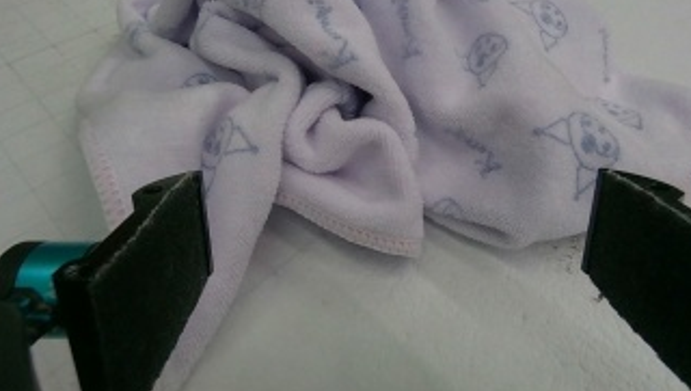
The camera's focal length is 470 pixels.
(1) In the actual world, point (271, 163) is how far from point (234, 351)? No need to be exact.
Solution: 6cm
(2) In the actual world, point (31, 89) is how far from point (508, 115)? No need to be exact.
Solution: 22cm
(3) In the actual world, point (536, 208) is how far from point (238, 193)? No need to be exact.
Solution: 10cm
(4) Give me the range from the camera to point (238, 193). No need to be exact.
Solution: 14cm
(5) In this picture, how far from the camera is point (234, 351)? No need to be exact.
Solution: 15cm
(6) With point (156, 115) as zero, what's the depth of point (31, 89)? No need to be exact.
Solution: 6cm
